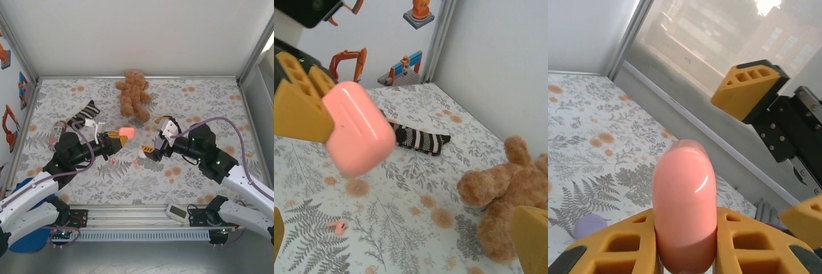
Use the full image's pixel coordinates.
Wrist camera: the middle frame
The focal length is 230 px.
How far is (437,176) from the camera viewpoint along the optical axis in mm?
513

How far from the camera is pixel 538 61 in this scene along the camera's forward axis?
1.981 feet

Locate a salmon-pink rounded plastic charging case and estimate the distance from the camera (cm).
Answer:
(358, 128), 13.4 cm

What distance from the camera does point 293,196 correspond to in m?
0.394

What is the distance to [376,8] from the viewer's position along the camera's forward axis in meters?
0.673

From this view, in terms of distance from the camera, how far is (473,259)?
38.5cm

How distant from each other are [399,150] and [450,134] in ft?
0.574

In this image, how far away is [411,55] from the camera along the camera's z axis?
0.849 m

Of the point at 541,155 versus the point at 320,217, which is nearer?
the point at 320,217

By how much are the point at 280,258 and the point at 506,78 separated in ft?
2.296

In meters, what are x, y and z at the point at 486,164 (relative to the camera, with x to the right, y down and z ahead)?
(0.189, 0.070, 0.582)

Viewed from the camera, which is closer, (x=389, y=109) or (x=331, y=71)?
(x=389, y=109)

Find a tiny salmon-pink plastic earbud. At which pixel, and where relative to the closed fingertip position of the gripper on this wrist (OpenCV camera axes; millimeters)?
[338, 226], offset (-114, 113, 268)

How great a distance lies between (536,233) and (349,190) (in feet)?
1.284

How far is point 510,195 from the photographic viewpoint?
432 mm

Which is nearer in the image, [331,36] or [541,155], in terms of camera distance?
[541,155]

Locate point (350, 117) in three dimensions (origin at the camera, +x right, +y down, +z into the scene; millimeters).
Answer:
(-37, -12, 136)

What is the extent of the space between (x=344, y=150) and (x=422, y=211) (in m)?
0.334

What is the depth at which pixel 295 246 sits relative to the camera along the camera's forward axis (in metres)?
0.331
